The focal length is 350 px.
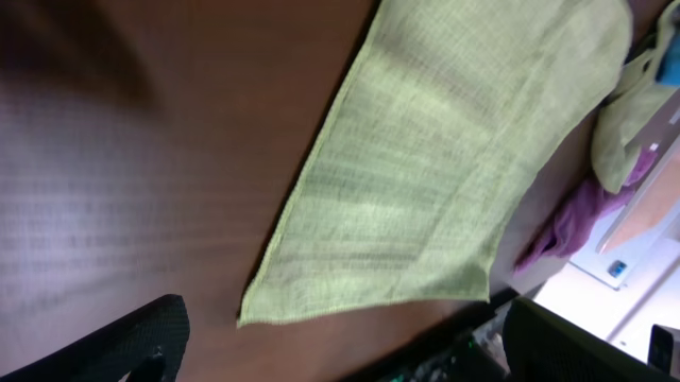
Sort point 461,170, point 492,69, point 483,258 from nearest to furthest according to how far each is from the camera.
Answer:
point 492,69 → point 461,170 → point 483,258

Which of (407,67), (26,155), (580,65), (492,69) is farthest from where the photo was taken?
(580,65)

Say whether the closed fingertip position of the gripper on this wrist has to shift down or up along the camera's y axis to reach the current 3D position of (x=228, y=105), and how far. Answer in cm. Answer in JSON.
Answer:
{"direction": "up", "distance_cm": 6.7}

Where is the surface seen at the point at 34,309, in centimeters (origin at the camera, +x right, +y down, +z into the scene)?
(-11.8, 4.5, 13.0)

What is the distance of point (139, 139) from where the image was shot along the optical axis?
0.399 ft

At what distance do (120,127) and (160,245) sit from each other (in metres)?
0.056

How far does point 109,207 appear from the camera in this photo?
0.128 meters

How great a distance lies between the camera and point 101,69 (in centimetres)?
10.4

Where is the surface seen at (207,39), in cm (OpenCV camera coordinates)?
(-4.7, -5.2, 11.8)

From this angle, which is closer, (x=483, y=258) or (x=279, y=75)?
(x=279, y=75)

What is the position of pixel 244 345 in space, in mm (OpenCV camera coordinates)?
(-64, 101, 225)

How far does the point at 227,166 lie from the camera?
14.9cm

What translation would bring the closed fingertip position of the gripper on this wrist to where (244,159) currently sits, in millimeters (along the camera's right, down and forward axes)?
(-42, -48, 57)

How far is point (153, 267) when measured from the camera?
6.01 inches

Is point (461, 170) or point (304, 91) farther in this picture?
point (461, 170)

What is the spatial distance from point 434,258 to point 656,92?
33.7 centimetres

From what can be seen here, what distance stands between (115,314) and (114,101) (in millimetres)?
99

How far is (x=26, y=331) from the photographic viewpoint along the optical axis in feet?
0.437

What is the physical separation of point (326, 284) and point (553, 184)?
357 mm

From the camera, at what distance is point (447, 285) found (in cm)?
38.2

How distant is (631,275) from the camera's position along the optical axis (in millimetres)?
2927

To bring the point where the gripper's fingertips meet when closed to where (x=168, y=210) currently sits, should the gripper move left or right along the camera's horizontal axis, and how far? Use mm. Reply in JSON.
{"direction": "left", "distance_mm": 71}

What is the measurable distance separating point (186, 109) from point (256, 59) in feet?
0.106

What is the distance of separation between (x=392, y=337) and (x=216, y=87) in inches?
13.78

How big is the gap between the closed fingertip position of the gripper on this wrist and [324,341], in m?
0.219

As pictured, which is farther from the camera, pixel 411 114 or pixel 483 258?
pixel 483 258

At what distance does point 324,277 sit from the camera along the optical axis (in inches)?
9.44
